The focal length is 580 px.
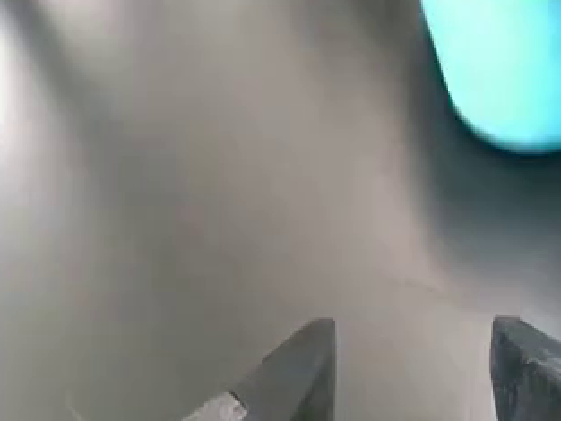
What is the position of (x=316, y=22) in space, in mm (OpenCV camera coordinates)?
(19, -92, 290)

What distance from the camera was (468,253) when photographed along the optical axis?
0.195m

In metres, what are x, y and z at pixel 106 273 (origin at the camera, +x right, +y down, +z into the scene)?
(-0.063, 0.023, 0.222)

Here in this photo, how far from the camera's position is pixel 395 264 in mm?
198

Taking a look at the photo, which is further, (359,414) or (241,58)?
(241,58)

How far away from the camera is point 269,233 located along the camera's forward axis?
0.713ft

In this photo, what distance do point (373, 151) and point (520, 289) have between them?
0.266 ft

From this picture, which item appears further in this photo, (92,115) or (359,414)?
(92,115)

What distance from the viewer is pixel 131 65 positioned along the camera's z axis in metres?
0.293

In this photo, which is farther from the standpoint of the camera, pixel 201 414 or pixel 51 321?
pixel 51 321

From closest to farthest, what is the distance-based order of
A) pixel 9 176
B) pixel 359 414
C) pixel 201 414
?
pixel 201 414 < pixel 359 414 < pixel 9 176

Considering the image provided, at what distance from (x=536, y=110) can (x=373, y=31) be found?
112mm

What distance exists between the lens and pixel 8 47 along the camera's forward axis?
0.319 metres

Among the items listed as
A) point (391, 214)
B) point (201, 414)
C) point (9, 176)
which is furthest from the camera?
point (9, 176)

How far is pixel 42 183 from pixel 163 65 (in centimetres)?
8.0

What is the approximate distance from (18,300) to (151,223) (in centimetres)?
5.4

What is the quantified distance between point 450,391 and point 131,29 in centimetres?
24.0

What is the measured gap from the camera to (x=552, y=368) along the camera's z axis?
0.075 metres

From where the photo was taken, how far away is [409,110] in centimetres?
24.2

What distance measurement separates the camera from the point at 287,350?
8.9 centimetres

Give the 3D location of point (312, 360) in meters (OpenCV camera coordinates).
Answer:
(0.005, 0.022, 0.083)

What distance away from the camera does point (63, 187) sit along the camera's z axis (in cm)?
25.3

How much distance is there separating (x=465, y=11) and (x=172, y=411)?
153 mm
